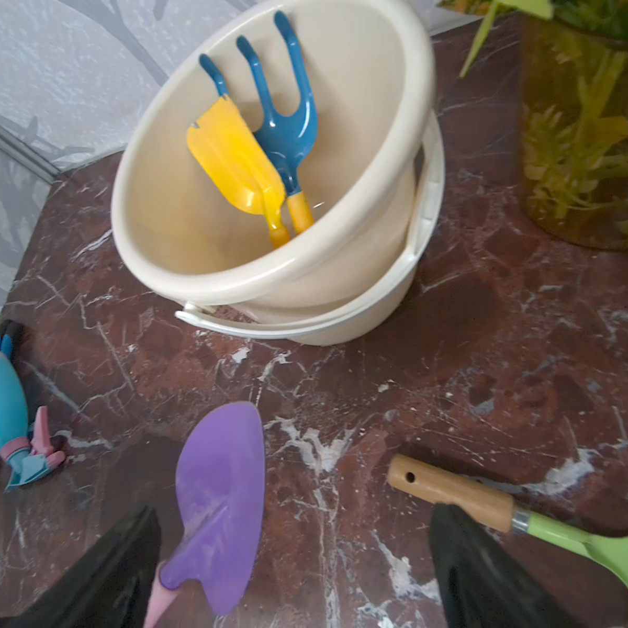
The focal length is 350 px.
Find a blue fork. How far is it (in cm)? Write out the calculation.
Pixel: (284, 126)
Edge pixels: (259, 128), (316, 117)
Apparent size = √((316 − 259)² + (128 − 117)²) = 58 px
Physical size ≈ 4.7 cm
Depth = focal length × physical size / apparent size = 350 × 4.7 / 58 = 28.4 cm
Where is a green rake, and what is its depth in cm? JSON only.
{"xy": [561, 533], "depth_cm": 21.8}
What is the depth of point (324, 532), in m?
0.289
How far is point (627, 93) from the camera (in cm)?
17.4
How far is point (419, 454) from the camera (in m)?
0.279
